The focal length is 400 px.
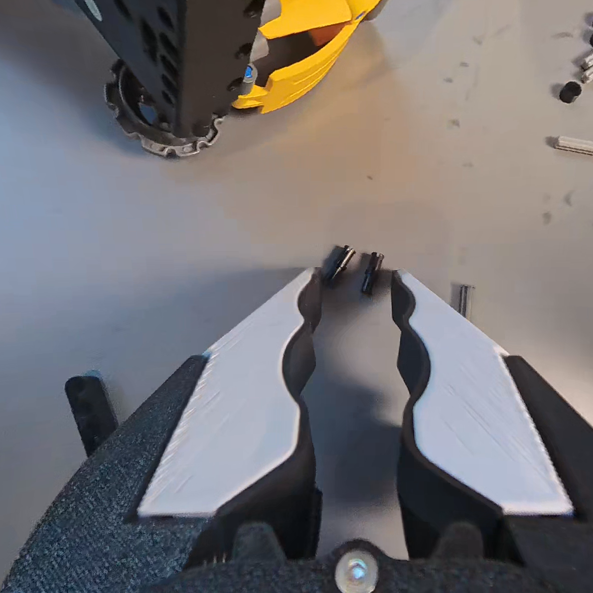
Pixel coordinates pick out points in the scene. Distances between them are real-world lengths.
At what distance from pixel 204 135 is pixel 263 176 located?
2.6 centimetres

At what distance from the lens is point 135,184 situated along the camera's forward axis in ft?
0.58

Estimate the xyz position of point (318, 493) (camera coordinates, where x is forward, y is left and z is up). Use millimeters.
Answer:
(141, -9, -71)

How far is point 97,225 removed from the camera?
0.17m

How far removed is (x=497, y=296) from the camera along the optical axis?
145 mm

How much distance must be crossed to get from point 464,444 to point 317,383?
85 mm

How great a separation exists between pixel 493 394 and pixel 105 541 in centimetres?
7.1

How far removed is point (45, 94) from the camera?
18.9 cm

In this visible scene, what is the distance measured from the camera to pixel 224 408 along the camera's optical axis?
0.272 feet

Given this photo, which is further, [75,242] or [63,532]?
[75,242]

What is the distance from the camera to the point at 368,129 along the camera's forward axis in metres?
0.17

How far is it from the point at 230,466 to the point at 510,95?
177 millimetres

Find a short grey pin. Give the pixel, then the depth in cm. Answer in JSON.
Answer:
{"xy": [463, 295], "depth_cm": 14.4}

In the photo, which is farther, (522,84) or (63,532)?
(522,84)

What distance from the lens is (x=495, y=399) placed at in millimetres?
76

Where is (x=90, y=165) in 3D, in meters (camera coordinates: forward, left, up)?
(0.180, 0.079, 0.052)

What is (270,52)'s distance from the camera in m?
0.16
